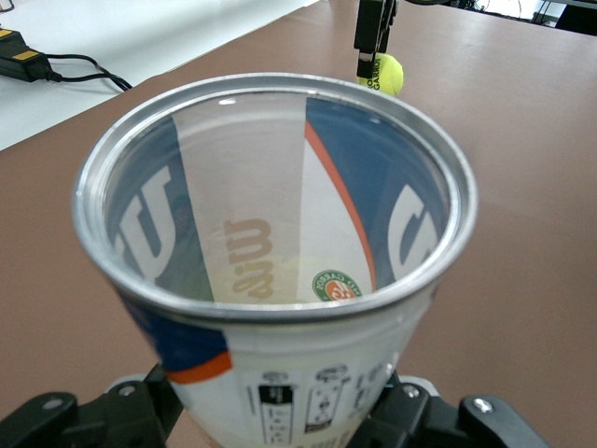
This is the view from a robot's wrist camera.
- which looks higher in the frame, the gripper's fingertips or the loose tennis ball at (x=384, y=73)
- the loose tennis ball at (x=384, y=73)
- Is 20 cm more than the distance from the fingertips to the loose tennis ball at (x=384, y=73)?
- no
